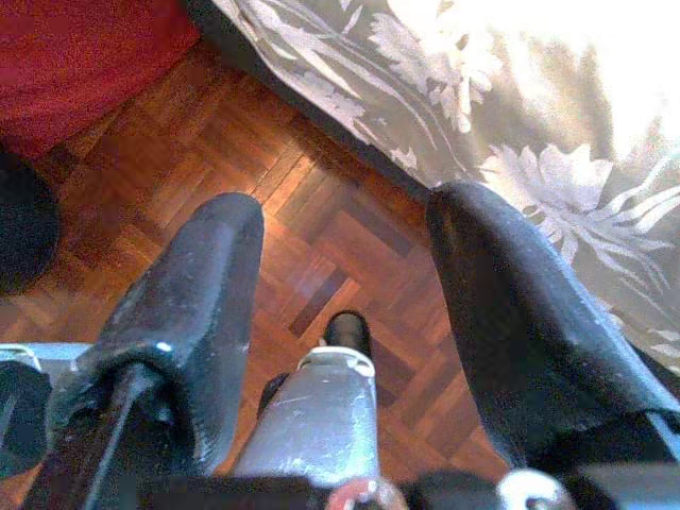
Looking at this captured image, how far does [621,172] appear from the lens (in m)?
0.263

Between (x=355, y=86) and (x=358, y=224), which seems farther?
(x=358, y=224)

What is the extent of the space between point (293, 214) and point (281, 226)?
0.029 metres

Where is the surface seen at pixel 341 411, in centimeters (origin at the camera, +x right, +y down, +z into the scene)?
(0.3, 8.0, 21.1)

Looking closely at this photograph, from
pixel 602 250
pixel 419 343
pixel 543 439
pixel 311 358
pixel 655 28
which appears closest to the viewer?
pixel 543 439

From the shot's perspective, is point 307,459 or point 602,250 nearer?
point 307,459

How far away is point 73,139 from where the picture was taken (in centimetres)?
68.7

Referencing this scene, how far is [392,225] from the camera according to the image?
0.668 meters

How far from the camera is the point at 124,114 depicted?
26.84 inches

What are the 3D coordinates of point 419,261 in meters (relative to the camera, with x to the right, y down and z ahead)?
(0.130, 0.016, 0.666)

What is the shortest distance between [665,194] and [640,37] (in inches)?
3.77

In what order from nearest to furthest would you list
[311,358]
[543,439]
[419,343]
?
[543,439]
[311,358]
[419,343]

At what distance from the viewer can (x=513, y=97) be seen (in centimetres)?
26.8

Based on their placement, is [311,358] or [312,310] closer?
[311,358]

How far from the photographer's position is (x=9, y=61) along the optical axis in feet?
1.633

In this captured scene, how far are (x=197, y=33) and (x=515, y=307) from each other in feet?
2.385

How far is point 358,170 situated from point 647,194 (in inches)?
17.54

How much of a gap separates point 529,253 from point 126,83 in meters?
0.724

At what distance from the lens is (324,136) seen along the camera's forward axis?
0.672 metres

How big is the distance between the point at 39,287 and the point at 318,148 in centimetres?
51.0

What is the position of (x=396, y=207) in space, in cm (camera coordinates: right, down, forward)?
(9.5, -6.9, 66.7)

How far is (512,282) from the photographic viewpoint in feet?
0.208

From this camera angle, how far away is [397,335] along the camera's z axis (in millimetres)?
667
